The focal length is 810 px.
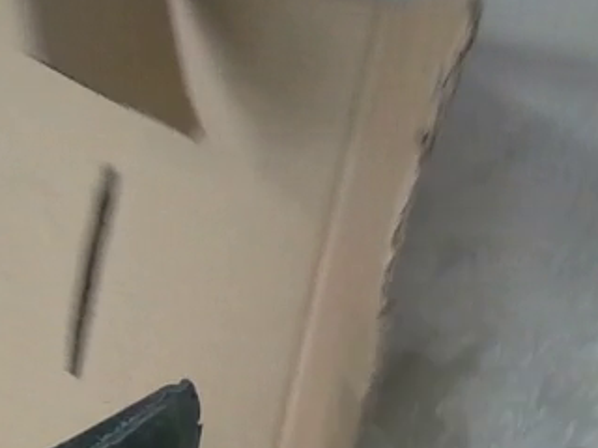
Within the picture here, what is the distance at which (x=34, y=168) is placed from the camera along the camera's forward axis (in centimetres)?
28.1

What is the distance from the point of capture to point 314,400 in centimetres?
23.4

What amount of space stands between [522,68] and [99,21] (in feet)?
0.36

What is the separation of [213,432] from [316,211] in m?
0.08

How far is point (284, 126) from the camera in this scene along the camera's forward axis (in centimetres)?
24.6

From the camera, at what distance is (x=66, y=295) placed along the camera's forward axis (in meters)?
0.28

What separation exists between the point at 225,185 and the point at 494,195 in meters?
0.08

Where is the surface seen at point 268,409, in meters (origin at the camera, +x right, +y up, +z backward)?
(-0.009, -0.057, -0.252)

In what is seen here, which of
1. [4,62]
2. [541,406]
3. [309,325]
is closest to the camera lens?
[541,406]

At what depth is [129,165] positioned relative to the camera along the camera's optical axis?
0.27 metres

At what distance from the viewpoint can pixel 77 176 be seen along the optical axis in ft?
0.90

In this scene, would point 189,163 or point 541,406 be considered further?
point 189,163

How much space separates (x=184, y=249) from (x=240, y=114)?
46mm

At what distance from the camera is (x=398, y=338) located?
0.785 feet

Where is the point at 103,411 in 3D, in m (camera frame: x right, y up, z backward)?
(-0.062, -0.061, -0.275)

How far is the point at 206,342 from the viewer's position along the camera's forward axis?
0.850 feet

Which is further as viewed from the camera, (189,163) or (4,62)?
(4,62)

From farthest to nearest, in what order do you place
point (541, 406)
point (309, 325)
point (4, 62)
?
point (4, 62) > point (309, 325) > point (541, 406)

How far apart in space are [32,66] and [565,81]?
17.1 centimetres

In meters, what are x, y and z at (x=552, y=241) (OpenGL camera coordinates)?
(0.071, -0.005, -0.220)

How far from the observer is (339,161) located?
0.24 m
